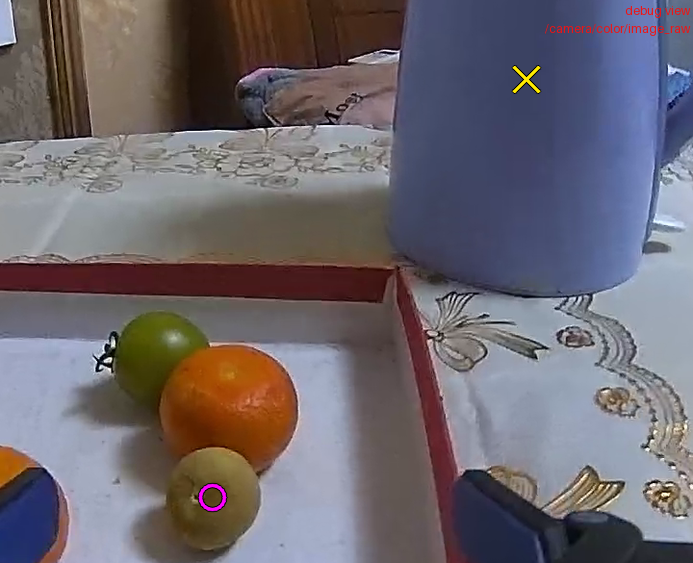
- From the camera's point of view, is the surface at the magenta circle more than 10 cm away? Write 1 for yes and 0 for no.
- 1
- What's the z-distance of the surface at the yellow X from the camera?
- 31.6 cm, roughly.
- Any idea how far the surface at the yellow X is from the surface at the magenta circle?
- Straight line: 23.4 cm.
